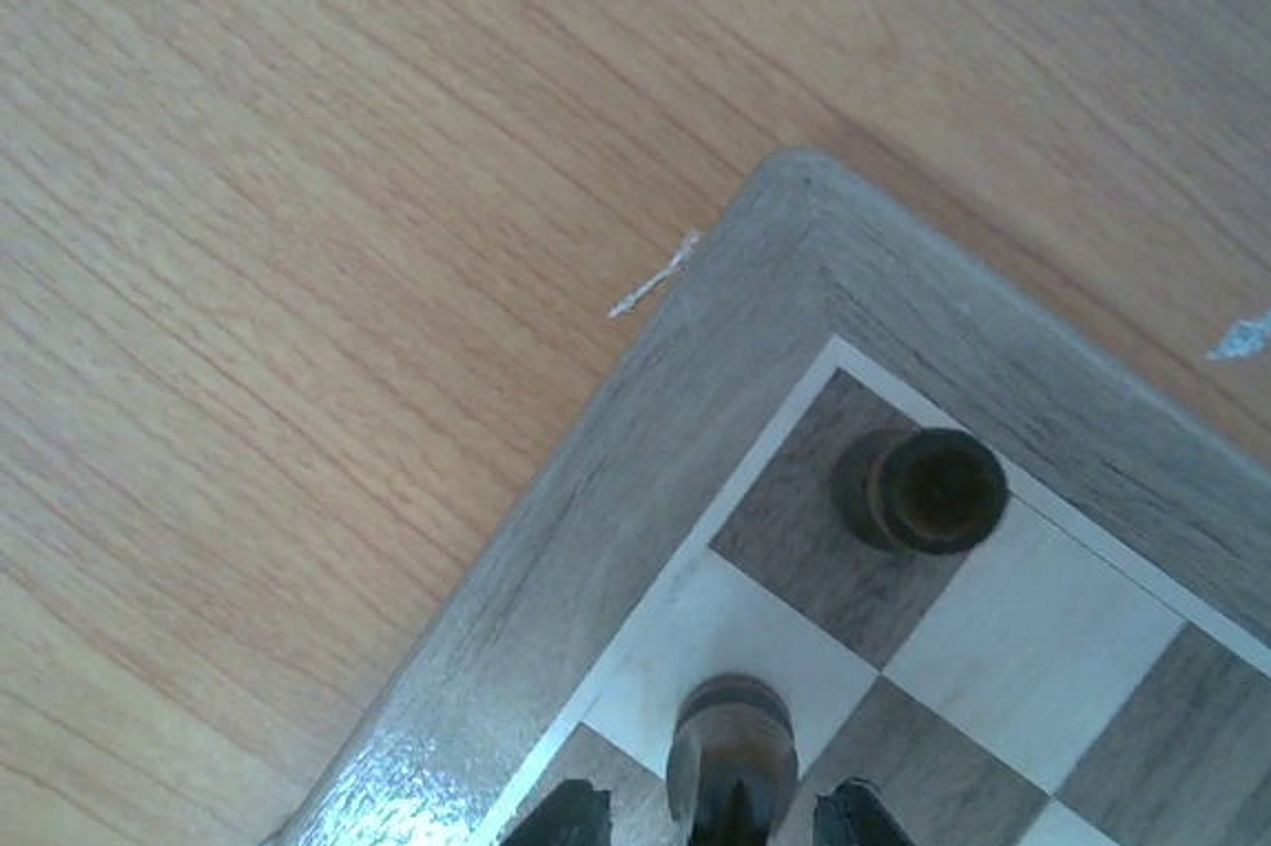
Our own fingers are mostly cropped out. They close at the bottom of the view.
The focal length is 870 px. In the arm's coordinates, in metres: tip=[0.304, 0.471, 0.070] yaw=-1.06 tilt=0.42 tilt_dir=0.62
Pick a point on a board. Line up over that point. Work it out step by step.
Board: pixel (1134, 714)
Spot straight below the gripper: (719, 830)
Offset right in the image ≈ 0.057 m
Offset up in the image ≈ 0.007 m
Image right, in the arm's axes = (cos(yaw), sin(yaw)) = (cos(-1.06), sin(-1.06)) = (0.489, -0.872)
Image up, in the arm's axes = (-sin(yaw), cos(yaw)) = (0.872, 0.489)
Move = offset right × image right + offset up × image up = 0.057 × (0.489, -0.872) + 0.007 × (0.872, 0.489) = (0.034, -0.046) m
Goal = tip + move = (0.304, 0.471) + (0.034, -0.046) = (0.338, 0.425) m
Distance to move = √(0.034² + (-0.046)²) = 0.057 m
Lined up before moving (within 0.02 m)? 0.057 ≥ 0.02, so no
